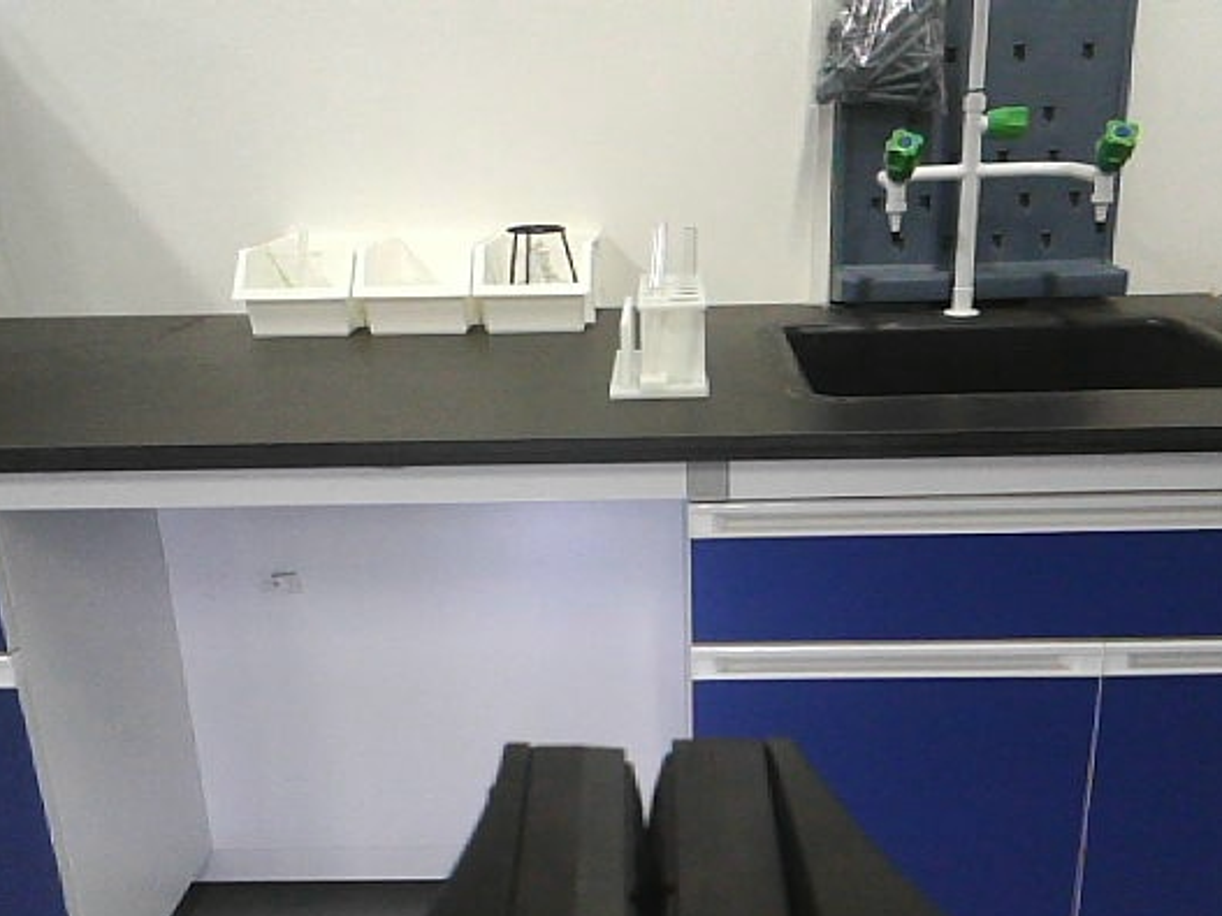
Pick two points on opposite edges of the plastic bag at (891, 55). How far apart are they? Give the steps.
Physical size ≈ 15.5 cm
Endpoints: (824, 55), (942, 55)
Size in pixels = 942 - 824 = 118 px
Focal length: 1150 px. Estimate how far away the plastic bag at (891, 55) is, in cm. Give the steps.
Depth = focal length * physical size / size in pixels = 1150 * 15.5 / 118 = 151.1 cm
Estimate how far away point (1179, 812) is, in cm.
113.9
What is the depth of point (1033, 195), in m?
1.637
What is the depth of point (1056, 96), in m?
1.594
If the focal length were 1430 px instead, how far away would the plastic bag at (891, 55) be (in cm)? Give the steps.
Depth = focal length * physical size / size in pixels = 1430 * 15.5 / 118 = 187.8 cm
